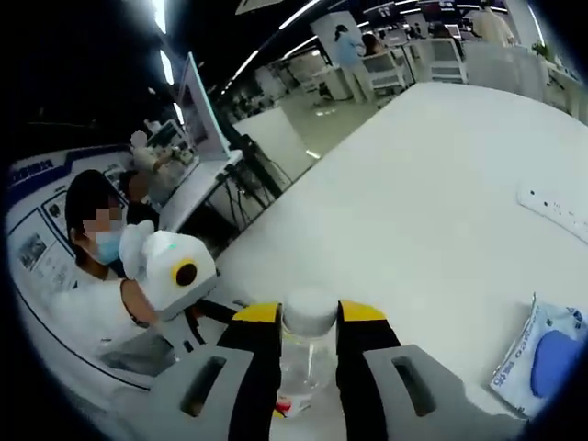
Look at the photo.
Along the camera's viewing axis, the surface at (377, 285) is 21 cm out.
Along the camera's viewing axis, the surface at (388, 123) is 47 cm out.
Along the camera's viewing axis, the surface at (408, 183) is 30 cm out.
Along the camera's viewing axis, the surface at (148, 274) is 11 cm out.
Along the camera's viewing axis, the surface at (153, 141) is 300 cm out.
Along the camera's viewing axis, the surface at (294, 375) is 18 cm out.
